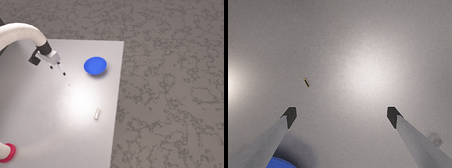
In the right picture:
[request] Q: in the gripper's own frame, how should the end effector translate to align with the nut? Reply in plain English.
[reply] Approximately 0.179 meters right and 0.099 meters down.
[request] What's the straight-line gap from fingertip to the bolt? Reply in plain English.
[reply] Something like 0.111 meters.
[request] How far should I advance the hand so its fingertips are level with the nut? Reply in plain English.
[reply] 0.090 meters forward.
